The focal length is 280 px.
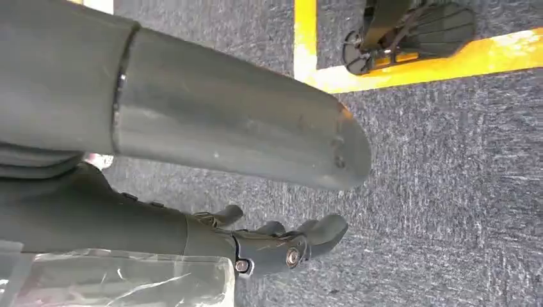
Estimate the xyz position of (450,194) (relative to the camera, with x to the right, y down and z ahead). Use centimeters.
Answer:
(31.6, 7.0, 48.6)

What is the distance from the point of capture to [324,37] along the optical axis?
0.624 metres

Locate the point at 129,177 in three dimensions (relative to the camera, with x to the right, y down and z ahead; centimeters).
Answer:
(-62.0, 9.6, 119.6)

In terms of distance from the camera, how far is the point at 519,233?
43.1 cm

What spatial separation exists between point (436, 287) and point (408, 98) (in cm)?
35.7

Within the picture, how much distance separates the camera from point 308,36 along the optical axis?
0.647m

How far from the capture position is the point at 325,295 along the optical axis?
2.136ft

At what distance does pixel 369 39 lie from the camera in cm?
44.7

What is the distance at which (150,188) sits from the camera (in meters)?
1.103

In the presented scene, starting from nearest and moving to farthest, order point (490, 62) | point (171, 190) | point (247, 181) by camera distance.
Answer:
point (490, 62) → point (247, 181) → point (171, 190)

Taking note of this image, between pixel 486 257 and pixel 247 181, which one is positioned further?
pixel 247 181

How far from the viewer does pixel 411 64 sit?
51.8 cm

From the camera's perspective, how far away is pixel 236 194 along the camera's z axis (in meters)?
0.814

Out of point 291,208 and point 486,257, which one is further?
point 291,208

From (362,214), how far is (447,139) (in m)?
0.219

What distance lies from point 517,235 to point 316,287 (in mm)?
413

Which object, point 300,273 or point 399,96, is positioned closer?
point 399,96

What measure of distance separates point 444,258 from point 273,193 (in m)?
0.400

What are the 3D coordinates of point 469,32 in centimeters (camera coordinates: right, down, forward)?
(32.4, -20.2, 45.0)

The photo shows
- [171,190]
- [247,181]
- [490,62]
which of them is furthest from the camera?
[171,190]

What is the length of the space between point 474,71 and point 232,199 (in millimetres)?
644

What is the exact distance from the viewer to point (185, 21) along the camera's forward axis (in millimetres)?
895

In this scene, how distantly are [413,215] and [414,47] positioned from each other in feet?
1.017
